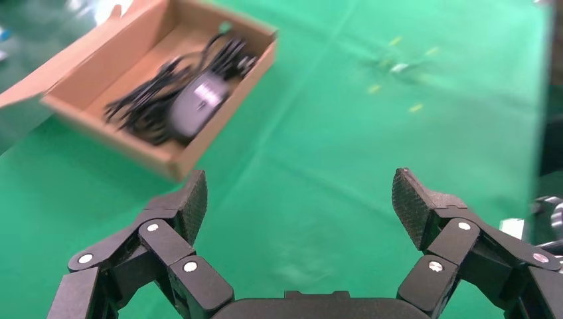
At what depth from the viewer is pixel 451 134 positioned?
0.41 meters

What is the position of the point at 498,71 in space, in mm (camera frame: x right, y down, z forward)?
(363, -153, 479)

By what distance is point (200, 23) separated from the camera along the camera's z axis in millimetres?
467

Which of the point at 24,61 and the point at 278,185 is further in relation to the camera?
the point at 24,61

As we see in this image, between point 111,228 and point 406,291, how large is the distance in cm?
32.0

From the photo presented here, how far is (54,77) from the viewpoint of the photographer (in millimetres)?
353

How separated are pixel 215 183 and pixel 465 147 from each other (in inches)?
13.62

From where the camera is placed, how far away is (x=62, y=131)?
0.36 m

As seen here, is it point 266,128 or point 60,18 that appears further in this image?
point 60,18

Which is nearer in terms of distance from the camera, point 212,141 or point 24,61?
point 212,141

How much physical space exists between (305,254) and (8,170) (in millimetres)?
354

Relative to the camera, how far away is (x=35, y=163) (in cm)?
33.6

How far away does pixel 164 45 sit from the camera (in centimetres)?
46.0

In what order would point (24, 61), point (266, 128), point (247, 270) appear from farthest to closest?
point (24, 61), point (266, 128), point (247, 270)

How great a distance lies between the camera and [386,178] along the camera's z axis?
37.2cm

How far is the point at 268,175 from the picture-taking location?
1.197ft

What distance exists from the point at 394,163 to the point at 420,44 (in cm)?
25.8

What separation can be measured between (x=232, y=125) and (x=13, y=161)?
0.26 m

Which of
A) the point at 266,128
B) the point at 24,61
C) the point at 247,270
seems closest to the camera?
the point at 247,270

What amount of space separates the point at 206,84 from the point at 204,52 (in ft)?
0.38

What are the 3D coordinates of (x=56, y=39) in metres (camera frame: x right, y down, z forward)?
(-1.143, -0.625, 1.447)

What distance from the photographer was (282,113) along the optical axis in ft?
1.35

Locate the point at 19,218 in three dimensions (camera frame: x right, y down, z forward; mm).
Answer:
(-280, 60, 306)
